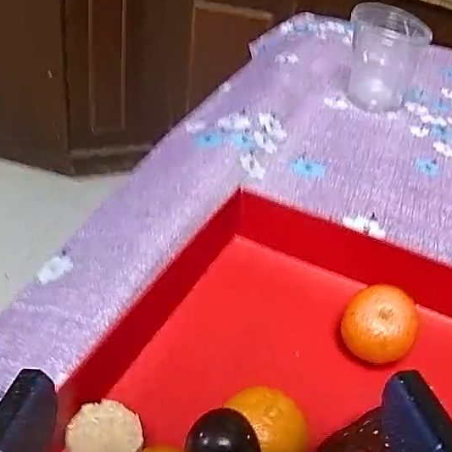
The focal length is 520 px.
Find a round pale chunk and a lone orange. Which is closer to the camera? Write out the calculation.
Round pale chunk: at (104, 442), depth ≈ 17.4 cm
Lone orange: at (380, 323), depth ≈ 22.4 cm
Depths: 17.4 < 22.4
Closer to the camera: round pale chunk
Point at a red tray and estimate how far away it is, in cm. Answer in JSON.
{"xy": [449, 292], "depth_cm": 25.6}
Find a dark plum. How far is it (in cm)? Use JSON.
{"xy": [225, 450], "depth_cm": 15.1}
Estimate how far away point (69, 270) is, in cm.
27.2
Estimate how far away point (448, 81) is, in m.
0.568
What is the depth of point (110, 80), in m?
1.496
